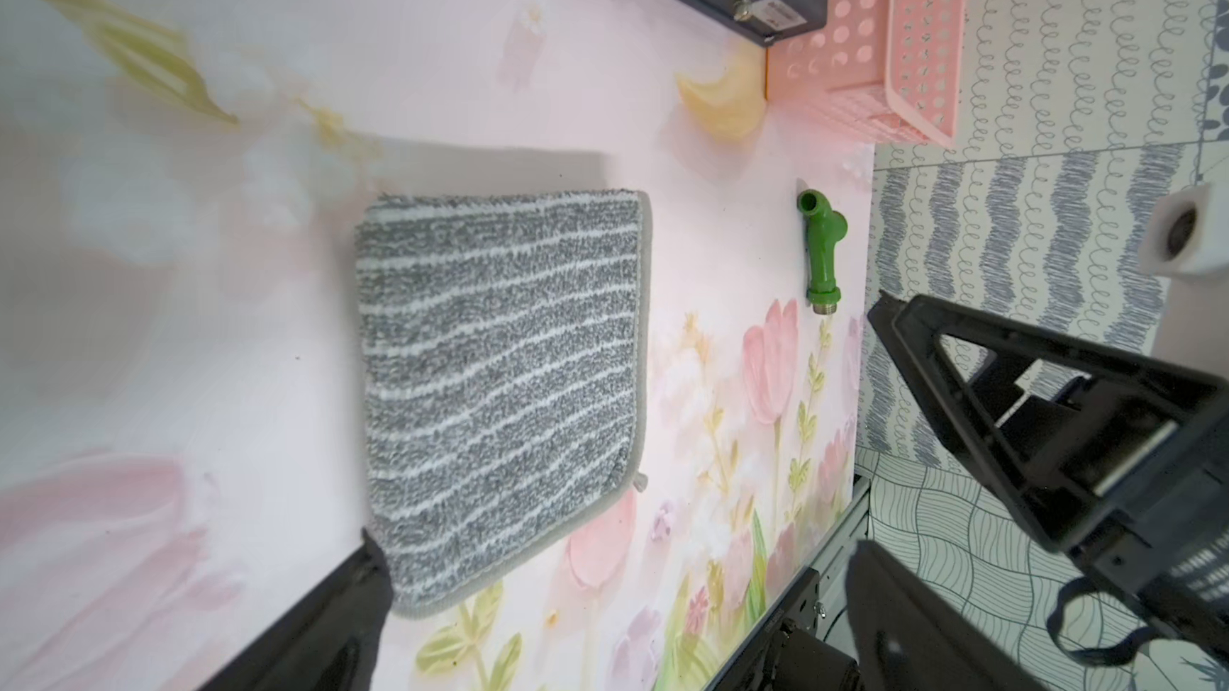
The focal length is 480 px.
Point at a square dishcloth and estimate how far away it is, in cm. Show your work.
Position in the image: (501, 287)
Opposite edges: (501, 197), (512, 566)
Apparent size = √((512 − 501)² + (566 − 197)²) = 369 px
Actual size ≈ 13.0 cm
Distance = focal length × actual size ÷ apparent size = 480 × 13.0 ÷ 369 = 16.9 cm
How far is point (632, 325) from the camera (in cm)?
22.9
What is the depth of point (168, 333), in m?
0.122
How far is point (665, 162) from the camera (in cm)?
26.6
